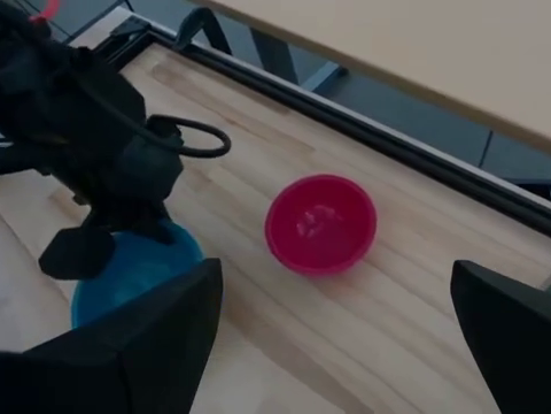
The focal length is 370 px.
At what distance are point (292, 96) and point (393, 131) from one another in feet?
0.539

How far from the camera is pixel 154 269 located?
16.45 inches

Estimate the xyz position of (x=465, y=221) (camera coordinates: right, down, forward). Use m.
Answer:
(0.209, 0.016, 0.397)

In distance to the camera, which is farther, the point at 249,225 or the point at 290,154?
the point at 290,154

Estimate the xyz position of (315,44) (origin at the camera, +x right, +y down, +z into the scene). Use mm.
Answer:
(60, -242, 556)

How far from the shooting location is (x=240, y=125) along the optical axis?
21.82 inches

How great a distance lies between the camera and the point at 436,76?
458 millimetres

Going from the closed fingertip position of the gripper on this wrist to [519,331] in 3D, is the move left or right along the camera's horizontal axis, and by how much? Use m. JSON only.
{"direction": "right", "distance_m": 0.032}

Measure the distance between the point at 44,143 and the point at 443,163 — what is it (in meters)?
0.392

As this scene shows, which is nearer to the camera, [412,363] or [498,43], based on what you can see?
[412,363]

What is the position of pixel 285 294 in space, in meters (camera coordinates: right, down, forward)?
(0.011, 0.096, 0.411)

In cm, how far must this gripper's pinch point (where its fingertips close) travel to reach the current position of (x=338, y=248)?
29.9

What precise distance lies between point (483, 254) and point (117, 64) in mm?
670

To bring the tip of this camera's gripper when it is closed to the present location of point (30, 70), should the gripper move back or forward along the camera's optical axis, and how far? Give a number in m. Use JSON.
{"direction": "forward", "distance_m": 0.134}

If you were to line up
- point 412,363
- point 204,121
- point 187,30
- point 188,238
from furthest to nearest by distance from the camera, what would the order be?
point 187,30 > point 204,121 > point 188,238 > point 412,363

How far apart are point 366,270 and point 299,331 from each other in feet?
0.317

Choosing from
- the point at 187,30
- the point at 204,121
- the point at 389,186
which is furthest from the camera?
the point at 187,30

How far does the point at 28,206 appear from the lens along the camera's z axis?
58.2cm

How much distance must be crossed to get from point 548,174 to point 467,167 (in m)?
1.035

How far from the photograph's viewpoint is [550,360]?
0.065 meters

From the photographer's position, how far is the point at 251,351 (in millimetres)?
390

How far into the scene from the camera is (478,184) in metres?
0.402

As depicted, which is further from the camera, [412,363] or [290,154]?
[290,154]

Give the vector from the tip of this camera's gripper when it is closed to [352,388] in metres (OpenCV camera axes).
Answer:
(0.055, 0.152, 0.240)

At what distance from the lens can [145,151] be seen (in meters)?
0.310

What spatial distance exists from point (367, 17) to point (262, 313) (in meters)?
0.447

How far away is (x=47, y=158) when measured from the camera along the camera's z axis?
1.034ft
